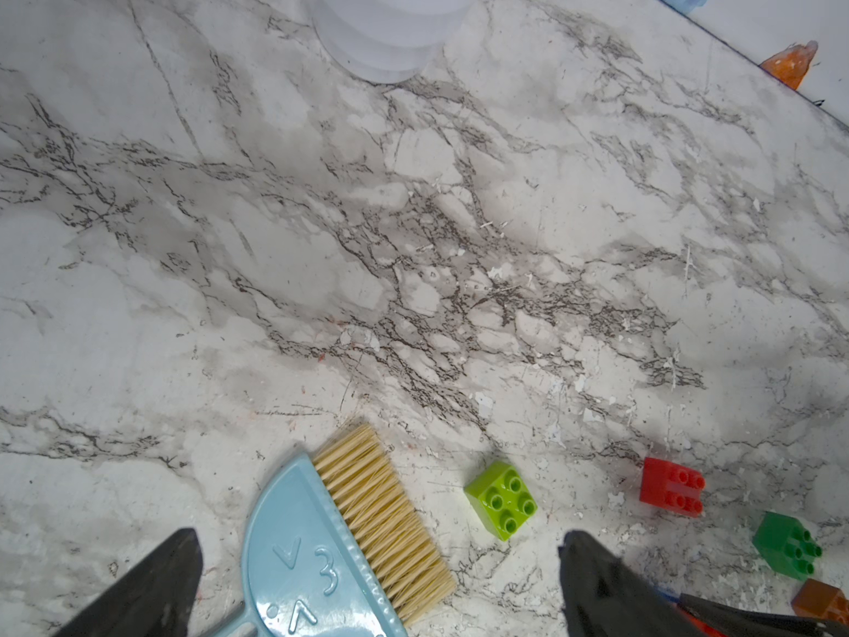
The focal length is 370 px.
Compute the distance along the gripper's forward axis from the finger tips to the green brick at (499,495). Measure in inches. Digits only.

3.9

How far does the TCP still need to travel forward to reach the level of the hand brush? Measure in inches. Digits only.

2.9

how much sideways and how much vertical for the gripper to target the hand brush
Measure in inches.

left 0.7, down 4.9

